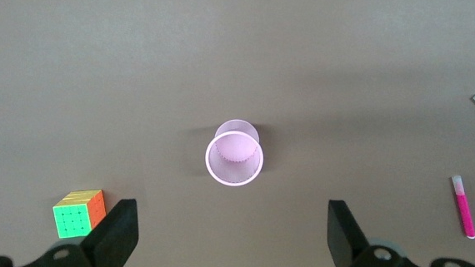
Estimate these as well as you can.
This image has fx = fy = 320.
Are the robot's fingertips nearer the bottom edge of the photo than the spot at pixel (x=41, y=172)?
yes

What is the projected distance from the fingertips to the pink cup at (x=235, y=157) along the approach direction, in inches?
16.6

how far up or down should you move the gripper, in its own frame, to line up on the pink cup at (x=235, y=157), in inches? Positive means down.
3.3

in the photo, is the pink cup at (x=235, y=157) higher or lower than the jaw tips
higher

